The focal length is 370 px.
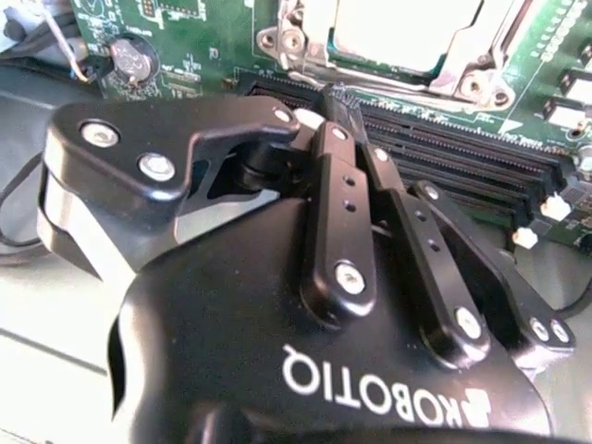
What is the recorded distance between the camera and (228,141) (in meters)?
0.091

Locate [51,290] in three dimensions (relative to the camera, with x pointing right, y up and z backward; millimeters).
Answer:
(-95, -27, -142)

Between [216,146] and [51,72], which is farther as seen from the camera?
[51,72]

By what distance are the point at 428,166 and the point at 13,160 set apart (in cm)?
20.4

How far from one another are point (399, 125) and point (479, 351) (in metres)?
0.114

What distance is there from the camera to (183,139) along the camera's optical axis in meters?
0.078

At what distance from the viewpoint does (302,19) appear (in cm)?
13.4

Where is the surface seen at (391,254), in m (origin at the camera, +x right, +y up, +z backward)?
(0.022, -0.008, -0.082)

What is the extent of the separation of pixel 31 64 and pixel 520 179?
27.4 cm

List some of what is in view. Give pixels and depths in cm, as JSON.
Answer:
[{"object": "round coin battery", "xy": [132, 60], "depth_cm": 17.2}, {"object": "cpu cover", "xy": [462, 69], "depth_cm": 12.9}]

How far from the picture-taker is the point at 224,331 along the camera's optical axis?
0.052m

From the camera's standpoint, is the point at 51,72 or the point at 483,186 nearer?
the point at 483,186

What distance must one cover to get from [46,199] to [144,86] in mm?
132

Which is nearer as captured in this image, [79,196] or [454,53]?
[79,196]

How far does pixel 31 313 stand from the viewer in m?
0.135

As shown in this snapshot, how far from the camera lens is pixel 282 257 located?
67mm

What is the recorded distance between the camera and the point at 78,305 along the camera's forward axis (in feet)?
0.457

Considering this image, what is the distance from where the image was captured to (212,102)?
0.093 meters
